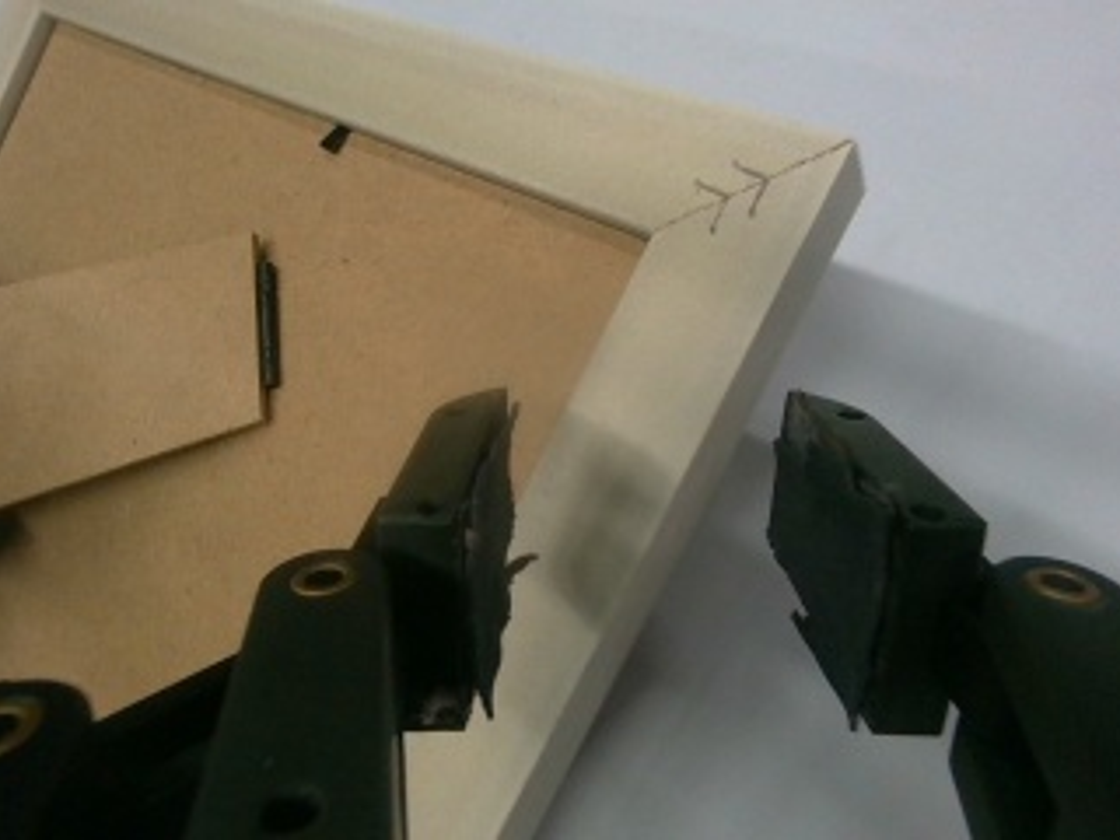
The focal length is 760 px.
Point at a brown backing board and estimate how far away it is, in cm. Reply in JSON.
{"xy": [12, 390], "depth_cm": 17.9}
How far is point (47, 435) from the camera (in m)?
0.180
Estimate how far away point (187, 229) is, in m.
0.194
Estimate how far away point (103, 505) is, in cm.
19.5
